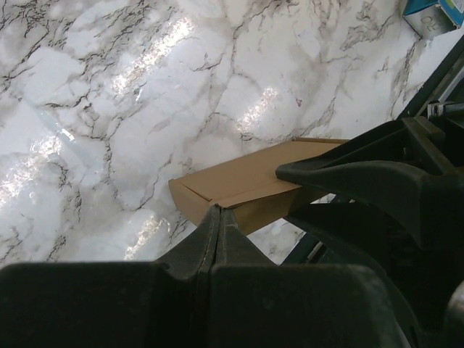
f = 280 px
Counting only the direction the gripper points, the partly brown cardboard box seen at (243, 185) is ahead of the jaw tips by 3.2 centimetres.
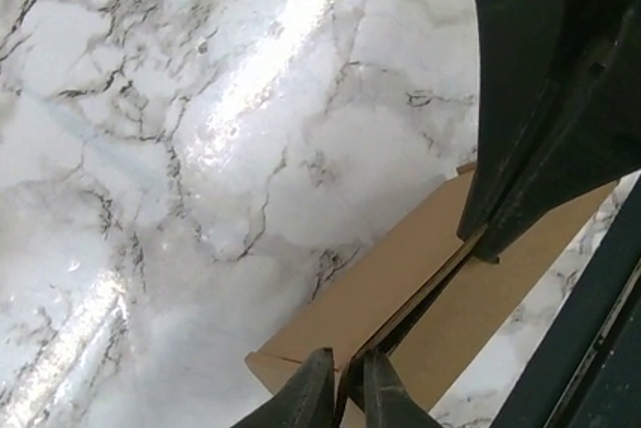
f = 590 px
Counting only the direction the gripper points, the partly brown cardboard box seen at (350, 319) is ahead of the jaw tips by 2.9 centimetres.
